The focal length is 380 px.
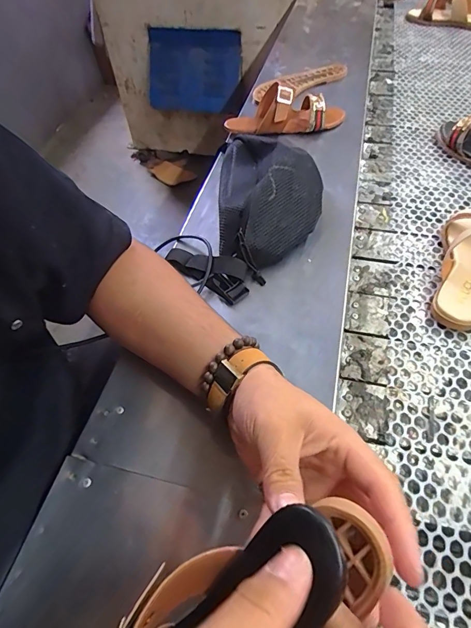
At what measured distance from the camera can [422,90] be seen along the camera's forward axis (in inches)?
33.93

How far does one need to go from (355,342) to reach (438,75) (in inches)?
32.16

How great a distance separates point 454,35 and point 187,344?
1.243 meters

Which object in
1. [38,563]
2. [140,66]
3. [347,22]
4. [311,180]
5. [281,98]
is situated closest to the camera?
[38,563]

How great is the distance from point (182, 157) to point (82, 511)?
196.9cm

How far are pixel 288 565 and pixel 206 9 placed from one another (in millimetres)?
1899

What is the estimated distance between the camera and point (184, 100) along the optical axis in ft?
5.645

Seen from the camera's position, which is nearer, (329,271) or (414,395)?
(414,395)

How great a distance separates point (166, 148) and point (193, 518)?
2.052 metres

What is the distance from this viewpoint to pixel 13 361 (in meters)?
0.341

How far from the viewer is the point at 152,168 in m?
2.017

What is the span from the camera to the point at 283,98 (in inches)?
26.27

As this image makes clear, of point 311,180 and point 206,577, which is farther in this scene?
point 311,180

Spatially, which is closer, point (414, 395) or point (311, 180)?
point (414, 395)

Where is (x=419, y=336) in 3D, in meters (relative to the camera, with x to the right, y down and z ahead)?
(0.222, 0.027, 0.462)

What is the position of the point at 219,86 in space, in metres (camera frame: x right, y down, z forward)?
(-0.071, -0.989, 1.658)

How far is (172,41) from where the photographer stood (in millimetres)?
1624

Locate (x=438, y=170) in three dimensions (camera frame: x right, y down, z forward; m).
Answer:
(0.355, -0.252, 0.671)

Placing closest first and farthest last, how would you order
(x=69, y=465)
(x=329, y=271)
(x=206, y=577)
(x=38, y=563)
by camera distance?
(x=206, y=577), (x=38, y=563), (x=69, y=465), (x=329, y=271)

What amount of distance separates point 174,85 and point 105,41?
0.342 meters

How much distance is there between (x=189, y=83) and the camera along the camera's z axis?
5.523ft

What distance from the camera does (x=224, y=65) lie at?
5.281 ft

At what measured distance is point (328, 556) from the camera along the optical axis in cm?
18.2
